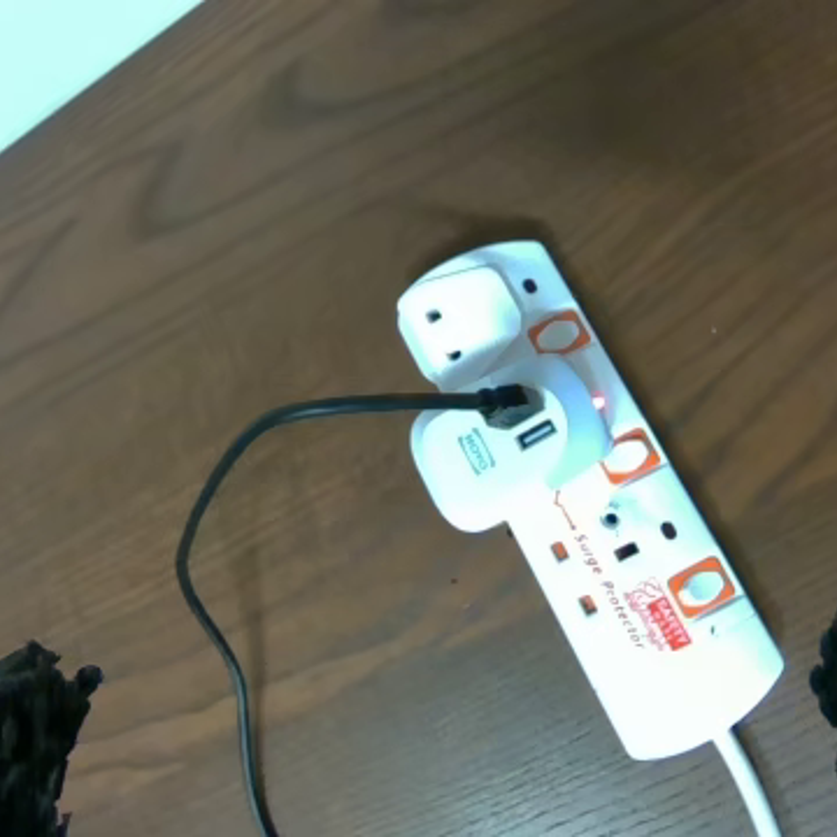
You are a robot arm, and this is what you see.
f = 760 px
Operator: Is the gripper more to the left than the narrow white plastic power strip at (566, 475) is? Write 1 for yes and 0 for no.
Robot: 1
Operator: Align with the white plug block at (456, 310): left or right?
Robot: right
Operator: What is the projected distance from the fingertips to the narrow white plastic power strip at (566, 475) along the approach direction? I need it in millimeters. No need to be exact.
Robot: about 159 millimeters
